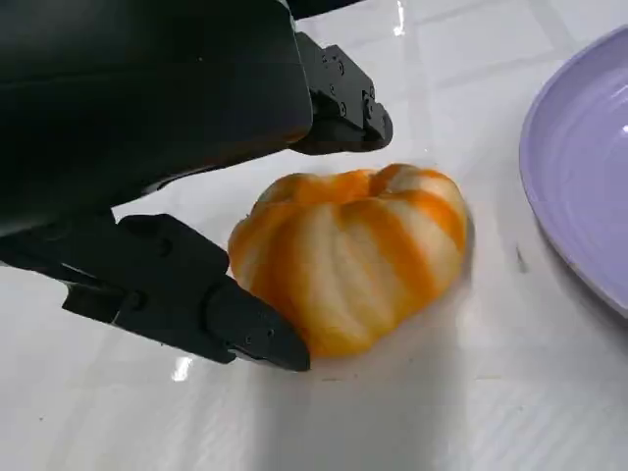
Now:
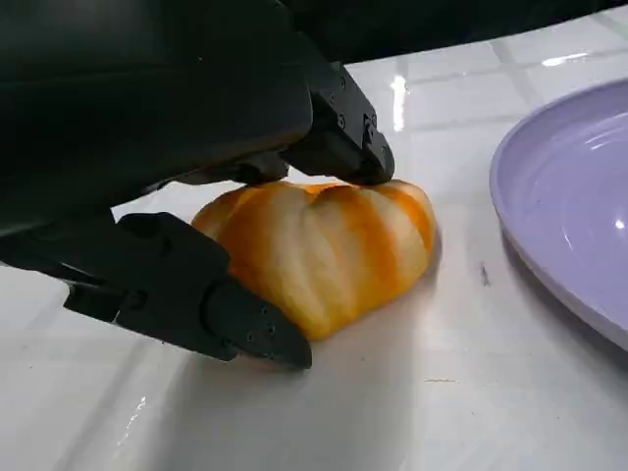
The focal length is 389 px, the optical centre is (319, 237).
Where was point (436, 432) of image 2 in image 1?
[487, 431]
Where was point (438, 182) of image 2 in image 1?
[462, 151]
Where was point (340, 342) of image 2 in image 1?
[387, 346]
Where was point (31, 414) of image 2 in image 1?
[127, 433]
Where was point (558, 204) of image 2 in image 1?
[594, 172]
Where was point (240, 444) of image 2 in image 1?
[312, 452]
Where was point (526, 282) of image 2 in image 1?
[563, 265]
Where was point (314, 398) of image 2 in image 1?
[371, 404]
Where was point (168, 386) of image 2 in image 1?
[237, 400]
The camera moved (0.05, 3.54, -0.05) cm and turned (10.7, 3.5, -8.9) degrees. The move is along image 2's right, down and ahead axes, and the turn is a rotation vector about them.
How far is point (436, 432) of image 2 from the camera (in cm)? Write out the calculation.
Same point in image 1: (487, 431)
Lens distortion: small
Corrected for the turn = (487, 431) rotated by (-10.7, -3.5, 8.9) degrees = (438, 552)
Shift in y = 552 − 432 = 120 px
Pixels from centre = 552 − 237 = 315 px
Depth = (focal length × move down − pixels from centre × move ahead) ÷ shift = (389 × 3.54 − 315 × (-0.05)) ÷ 120 = (1377.06 − (-15.75)) ÷ 120 = 1392.81 ÷ 120 = 11.6 cm
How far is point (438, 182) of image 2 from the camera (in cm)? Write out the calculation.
Same point in image 1: (462, 151)
Lens distortion: small
Corrected for the turn = (462, 151) rotated by (-10.7, -3.5, 8.9) degrees = (439, 246)
Shift in y = 246 − 182 = 64 px
Pixels from centre = 246 − 237 = 9 px
Depth = (focal length × move down − pixels from centre × move ahead) ÷ shift = (389 × 3.54 − 9 × (-0.05)) ÷ 64 = (1377.06 − (-0.45)) ÷ 64 = 1377.51 ÷ 64 = 21.5 cm
